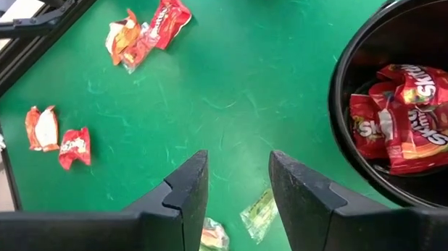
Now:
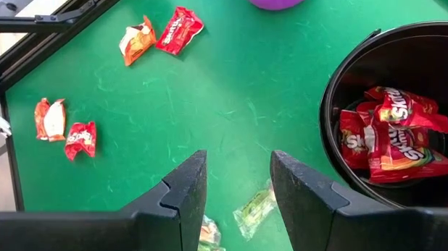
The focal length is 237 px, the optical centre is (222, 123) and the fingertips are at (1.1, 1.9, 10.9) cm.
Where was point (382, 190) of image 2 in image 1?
[403, 181]
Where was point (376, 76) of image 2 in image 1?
[388, 53]
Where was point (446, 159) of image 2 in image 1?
out of view
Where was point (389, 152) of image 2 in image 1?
[411, 138]
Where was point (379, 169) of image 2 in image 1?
[401, 158]
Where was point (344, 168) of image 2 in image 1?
[358, 160]
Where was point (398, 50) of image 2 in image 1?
[416, 20]
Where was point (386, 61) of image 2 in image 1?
[399, 34]
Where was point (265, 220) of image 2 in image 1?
[274, 221]
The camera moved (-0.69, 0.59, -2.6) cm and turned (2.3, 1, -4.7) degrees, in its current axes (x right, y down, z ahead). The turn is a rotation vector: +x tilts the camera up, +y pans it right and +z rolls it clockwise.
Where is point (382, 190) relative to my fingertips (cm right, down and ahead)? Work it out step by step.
Same point in image 1: (403, 181)
Lens distortion: small
Corrected for the turn = (403, 181) rotated by (-2.3, -1, 4.7) degrees = (393, 205)
Parallax in y = 205 - 190 = 15 px
Pixels from centre = 205 - 123 = 82 px
Depth = (focal length * move down - pixels from centre * move ahead) / parallax = (237 * 0.59 - 82 * (-2.6)) / 15 = (139.83 - (-213.2)) / 15 = 353.03 / 15 = 23.5 cm
Right of the camera: about 16.0 cm
Down from the camera: about 6.8 cm
Offset = (right, down, depth) - fingertips = (16.0, 6.8, 23.5) - (1.1, 1.9, 10.9) = (14.9, 4.9, 12.6) cm
Would closing now pinch that exact spot? no
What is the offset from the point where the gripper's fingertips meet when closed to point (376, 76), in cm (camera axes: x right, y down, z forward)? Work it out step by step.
Same point in image 1: (388, 53)
Lens distortion: small
Corrected for the turn = (388, 53) rotated by (-2.3, -1, 4.7) degrees = (385, 77)
Parallax in x = 385 - 376 = 9 px, too small to triangulate
Estimated depth: about 23.8 cm
Right of the camera: about 15.6 cm
Down from the camera: about -4.8 cm
Offset = (right, down, depth) - fingertips = (15.6, -4.8, 23.8) - (1.1, 1.9, 10.9) = (14.5, -6.7, 12.9) cm
Would closing now pinch that exact spot? no
